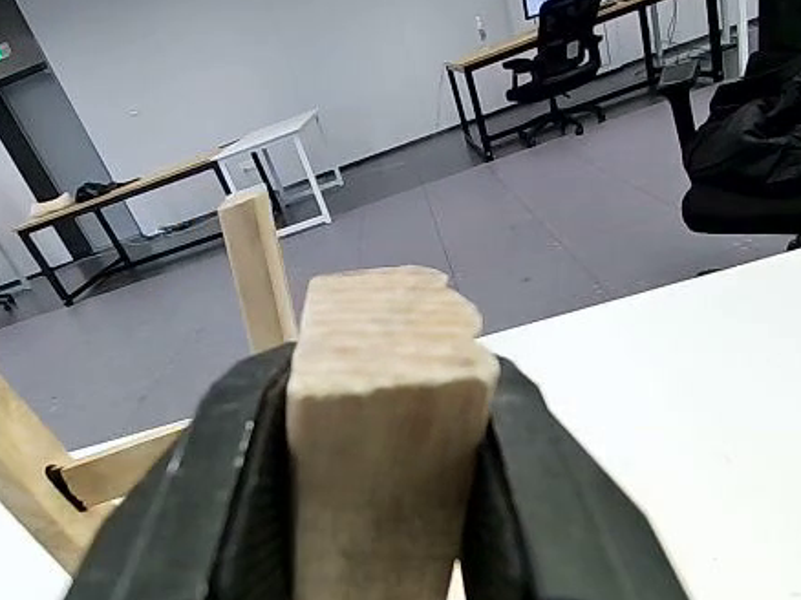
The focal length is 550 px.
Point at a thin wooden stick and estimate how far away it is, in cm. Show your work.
Pixel: (390, 388)
Edge pixels: (295, 478), (470, 478)
Apparent size = 470 - 295 = 175 px
Real size ≈ 2.2 cm
Depth = focal length * real size / apparent size = 550 * 2.2 / 175 = 6.9 cm
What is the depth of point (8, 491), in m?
0.225
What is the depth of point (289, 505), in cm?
7.3
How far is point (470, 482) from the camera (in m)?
0.071
